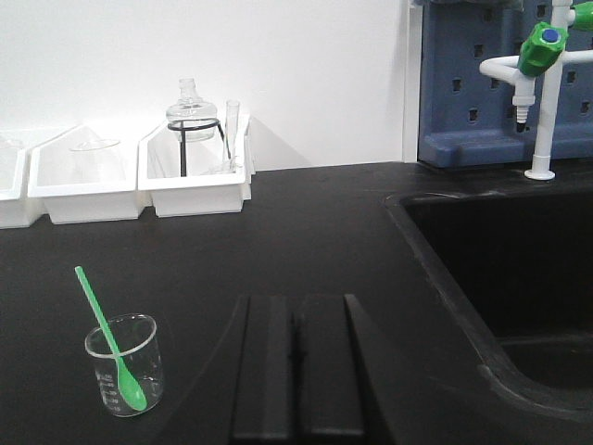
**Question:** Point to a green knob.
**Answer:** (540, 54)

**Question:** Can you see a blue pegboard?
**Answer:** Yes

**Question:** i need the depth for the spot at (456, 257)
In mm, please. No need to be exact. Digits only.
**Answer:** 731

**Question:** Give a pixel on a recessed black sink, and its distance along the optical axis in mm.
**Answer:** (500, 260), 735 mm

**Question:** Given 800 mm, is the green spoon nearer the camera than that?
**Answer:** Yes

